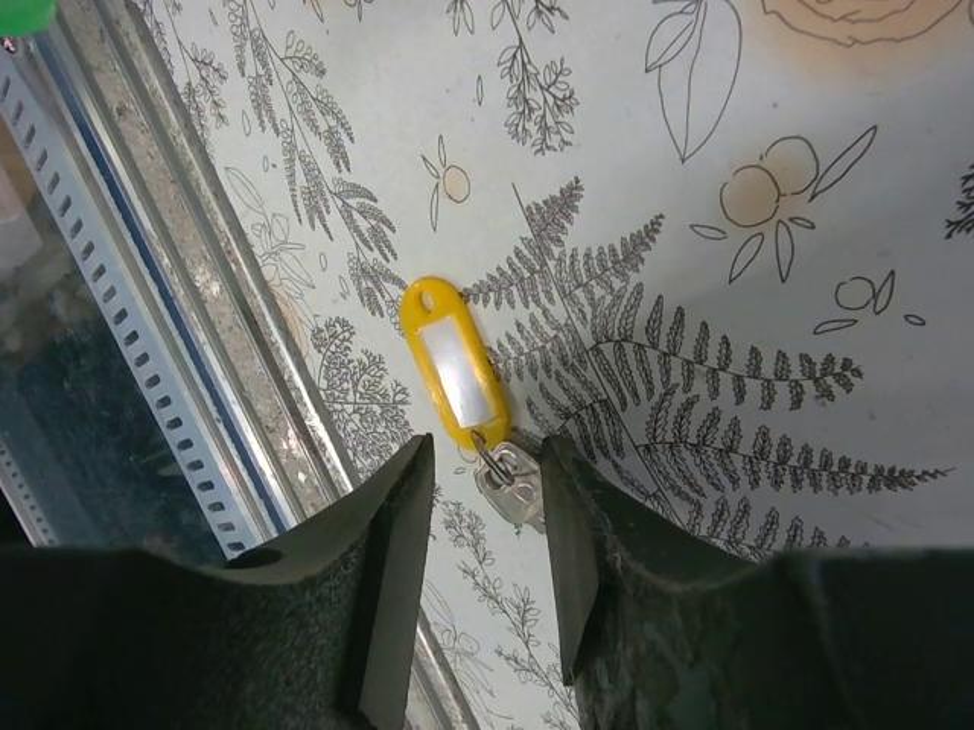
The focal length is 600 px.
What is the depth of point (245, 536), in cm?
27.5
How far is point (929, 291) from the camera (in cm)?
9.5
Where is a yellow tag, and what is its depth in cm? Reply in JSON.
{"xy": [448, 349], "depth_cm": 15.8}
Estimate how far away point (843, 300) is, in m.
0.103
